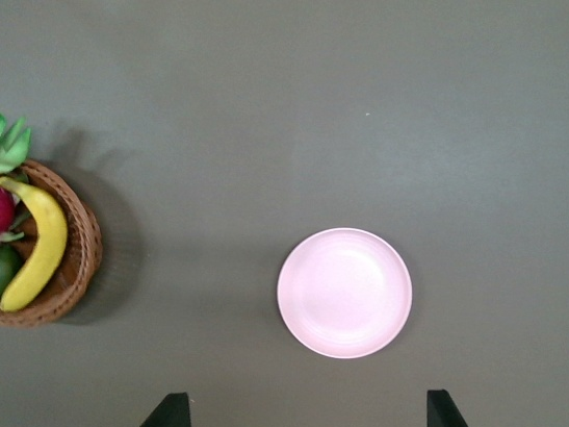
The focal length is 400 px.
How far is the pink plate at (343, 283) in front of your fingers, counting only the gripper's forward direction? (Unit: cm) 43.9cm
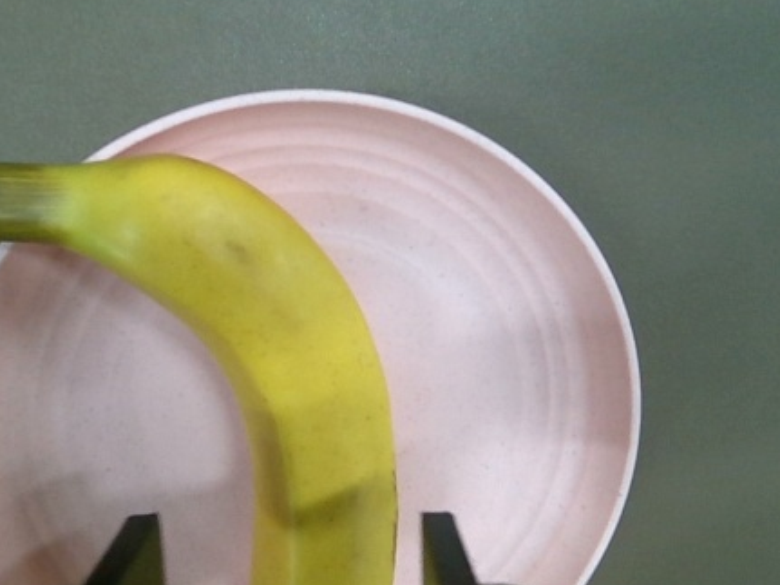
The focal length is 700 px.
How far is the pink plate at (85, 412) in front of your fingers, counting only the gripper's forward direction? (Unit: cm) 3.6cm
